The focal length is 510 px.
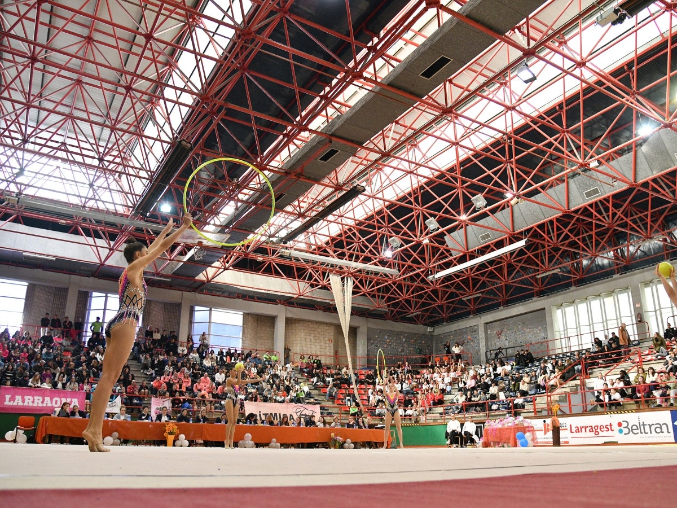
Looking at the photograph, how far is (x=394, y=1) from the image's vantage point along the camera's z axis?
38.2 feet

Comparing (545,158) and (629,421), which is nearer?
(629,421)

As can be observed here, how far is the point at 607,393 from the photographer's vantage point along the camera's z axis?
17.3 meters

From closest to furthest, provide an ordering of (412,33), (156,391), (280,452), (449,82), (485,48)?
1. (280,452)
2. (485,48)
3. (449,82)
4. (412,33)
5. (156,391)

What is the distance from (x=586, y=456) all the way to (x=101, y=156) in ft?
55.5

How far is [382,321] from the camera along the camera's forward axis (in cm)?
3659

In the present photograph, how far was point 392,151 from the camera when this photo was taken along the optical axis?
635 inches

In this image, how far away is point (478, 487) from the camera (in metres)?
1.62

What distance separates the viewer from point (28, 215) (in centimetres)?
2122

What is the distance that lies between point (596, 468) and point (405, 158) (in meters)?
16.3

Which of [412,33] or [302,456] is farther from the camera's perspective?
[412,33]

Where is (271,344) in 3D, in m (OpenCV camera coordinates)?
(-4.41, 5.90, 33.25)

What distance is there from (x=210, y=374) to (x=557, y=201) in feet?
58.3

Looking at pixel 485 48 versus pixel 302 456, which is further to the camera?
pixel 485 48

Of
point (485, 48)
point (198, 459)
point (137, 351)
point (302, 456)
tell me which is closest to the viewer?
point (198, 459)

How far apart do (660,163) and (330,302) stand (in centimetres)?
2154

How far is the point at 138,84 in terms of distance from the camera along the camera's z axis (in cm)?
1737

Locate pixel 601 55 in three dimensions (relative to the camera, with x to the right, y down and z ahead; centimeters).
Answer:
(861, -649, 1645)

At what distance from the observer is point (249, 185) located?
765 inches

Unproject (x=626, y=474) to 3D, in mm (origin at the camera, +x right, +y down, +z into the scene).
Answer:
(1195, 916, 2084)

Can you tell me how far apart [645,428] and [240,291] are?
2217 cm

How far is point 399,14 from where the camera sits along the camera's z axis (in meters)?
12.6

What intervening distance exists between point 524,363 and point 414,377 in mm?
7197
